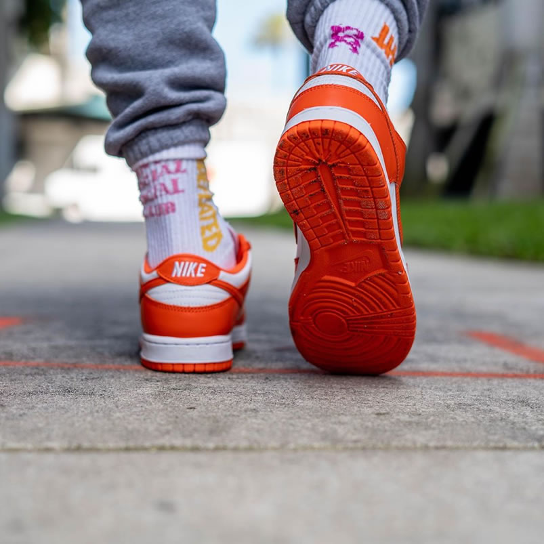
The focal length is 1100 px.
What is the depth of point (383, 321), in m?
0.895
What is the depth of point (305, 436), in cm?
74.7
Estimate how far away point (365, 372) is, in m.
0.945
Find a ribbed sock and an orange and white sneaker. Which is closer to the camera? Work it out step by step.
Ribbed sock: at (181, 212), depth ≈ 98.8 cm
Orange and white sneaker: at (344, 227), depth ≈ 88.5 cm
Compare the depths: 88.5 < 98.8
Answer: orange and white sneaker
